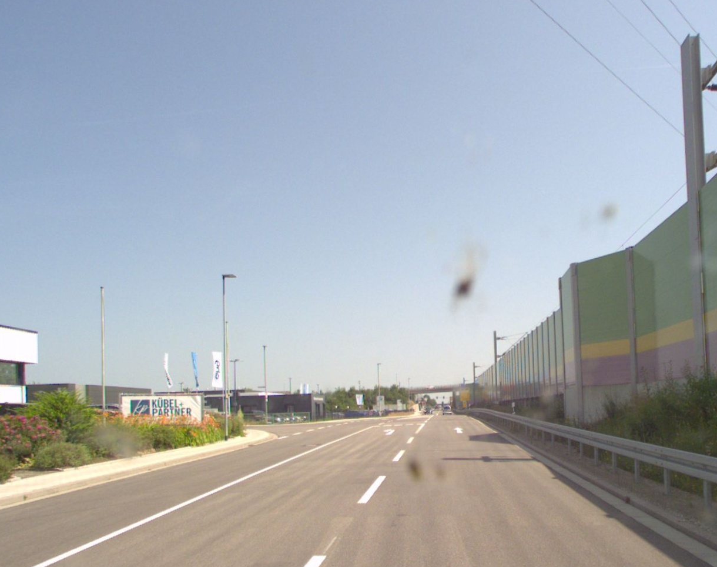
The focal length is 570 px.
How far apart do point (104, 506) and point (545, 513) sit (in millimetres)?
7608

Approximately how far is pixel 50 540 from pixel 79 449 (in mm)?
9638

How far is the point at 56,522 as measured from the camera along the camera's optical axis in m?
8.89

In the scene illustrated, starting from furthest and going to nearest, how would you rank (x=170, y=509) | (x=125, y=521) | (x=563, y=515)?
(x=170, y=509) > (x=125, y=521) > (x=563, y=515)

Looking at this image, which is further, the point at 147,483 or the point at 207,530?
the point at 147,483

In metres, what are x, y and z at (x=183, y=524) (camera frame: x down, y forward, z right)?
(3.23, 7.62, -2.36)

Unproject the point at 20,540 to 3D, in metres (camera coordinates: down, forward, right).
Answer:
(3.36, 7.61, -4.40)

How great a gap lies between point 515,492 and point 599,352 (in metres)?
12.1

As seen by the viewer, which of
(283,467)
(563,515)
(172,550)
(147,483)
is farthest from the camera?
(283,467)

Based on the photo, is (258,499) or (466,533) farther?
(258,499)

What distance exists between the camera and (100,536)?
7.40 meters

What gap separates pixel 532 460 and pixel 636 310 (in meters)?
7.62

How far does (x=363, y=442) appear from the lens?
2217 cm

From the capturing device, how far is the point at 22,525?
8831 mm

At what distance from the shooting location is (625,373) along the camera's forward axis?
1831 centimetres

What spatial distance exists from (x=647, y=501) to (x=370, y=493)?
4358 millimetres

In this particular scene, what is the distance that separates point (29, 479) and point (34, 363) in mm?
30237

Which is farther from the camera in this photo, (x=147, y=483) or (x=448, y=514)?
(x=147, y=483)

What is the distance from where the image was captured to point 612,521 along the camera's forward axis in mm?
6457

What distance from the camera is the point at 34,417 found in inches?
669

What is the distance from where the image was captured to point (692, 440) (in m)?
9.16

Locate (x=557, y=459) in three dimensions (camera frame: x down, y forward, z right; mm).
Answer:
(4270, 13252, 5011)

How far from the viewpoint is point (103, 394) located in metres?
22.2
